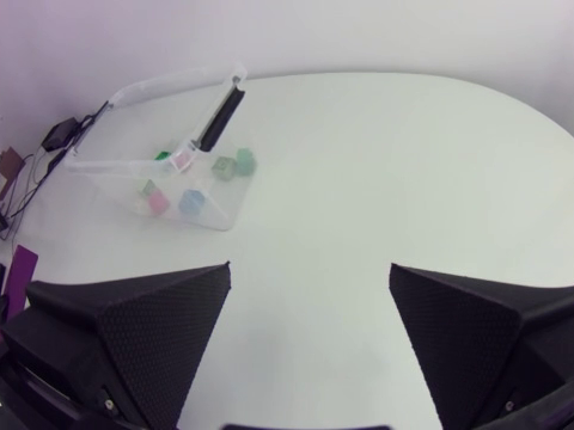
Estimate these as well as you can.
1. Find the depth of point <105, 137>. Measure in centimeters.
39.2
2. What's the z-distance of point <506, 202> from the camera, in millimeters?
308
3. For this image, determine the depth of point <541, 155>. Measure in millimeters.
323
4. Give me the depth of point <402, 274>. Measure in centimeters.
9.4
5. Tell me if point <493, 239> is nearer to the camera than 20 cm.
No
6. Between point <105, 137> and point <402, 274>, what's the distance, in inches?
19.6
